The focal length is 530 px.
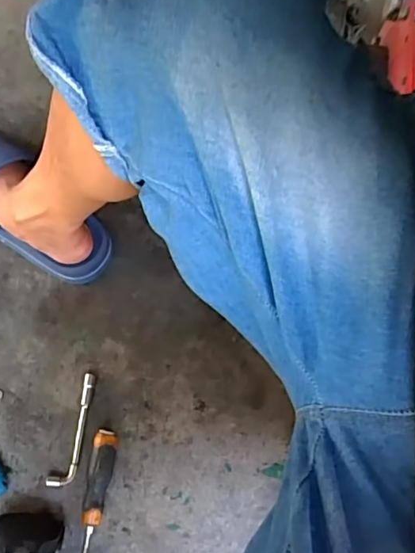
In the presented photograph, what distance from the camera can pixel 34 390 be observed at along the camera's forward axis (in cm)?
63.3

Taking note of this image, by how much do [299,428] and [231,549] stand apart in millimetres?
302

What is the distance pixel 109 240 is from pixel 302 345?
390mm

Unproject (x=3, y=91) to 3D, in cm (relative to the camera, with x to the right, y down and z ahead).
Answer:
(-29.4, -26.0, 77.3)

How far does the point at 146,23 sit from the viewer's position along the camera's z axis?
278mm

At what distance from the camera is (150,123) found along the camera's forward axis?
0.321m

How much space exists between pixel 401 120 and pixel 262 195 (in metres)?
0.112

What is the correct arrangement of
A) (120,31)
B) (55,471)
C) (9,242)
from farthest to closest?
(9,242) → (55,471) → (120,31)

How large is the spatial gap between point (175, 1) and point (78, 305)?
1.532 feet

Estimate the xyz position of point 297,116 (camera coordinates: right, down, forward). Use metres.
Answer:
(0.046, -0.082, 0.305)

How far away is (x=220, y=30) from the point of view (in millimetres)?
276

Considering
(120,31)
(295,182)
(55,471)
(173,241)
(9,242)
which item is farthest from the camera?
(9,242)

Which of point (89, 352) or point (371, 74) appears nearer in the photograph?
point (371, 74)

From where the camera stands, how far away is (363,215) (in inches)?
13.56

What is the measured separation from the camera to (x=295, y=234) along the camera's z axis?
13.31 inches

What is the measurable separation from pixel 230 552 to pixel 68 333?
0.340 m

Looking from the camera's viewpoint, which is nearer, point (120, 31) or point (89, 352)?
point (120, 31)

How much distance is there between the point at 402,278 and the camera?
1.185 feet

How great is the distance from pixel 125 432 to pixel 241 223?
1.299ft

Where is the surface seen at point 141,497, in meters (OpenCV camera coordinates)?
(-0.081, 0.273, 0.611)

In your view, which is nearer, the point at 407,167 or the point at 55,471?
the point at 407,167

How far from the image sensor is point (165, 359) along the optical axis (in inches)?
26.50

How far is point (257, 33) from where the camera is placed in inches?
11.17
